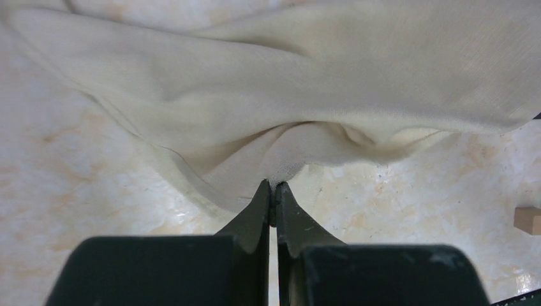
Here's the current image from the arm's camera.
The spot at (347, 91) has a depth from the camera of 27.4 centimetres.
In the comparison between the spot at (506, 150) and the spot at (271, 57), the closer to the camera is the spot at (271, 57).
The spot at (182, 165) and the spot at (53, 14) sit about 19.6 centimetres from each other.
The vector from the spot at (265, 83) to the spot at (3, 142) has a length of 30.3 centimetres.
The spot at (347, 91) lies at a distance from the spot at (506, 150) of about 22.4 centimetres.
